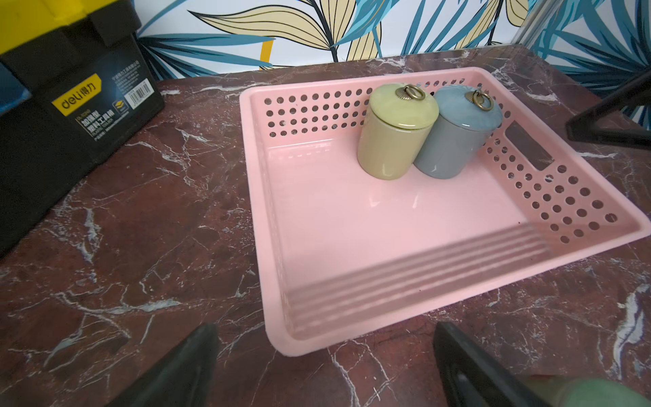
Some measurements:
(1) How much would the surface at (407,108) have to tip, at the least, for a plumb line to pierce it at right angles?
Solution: 17°
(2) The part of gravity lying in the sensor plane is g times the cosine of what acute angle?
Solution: 57°
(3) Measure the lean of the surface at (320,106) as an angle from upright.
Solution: 3°
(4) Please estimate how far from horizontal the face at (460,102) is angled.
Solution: 15°
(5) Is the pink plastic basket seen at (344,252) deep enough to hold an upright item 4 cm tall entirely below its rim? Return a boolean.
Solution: true
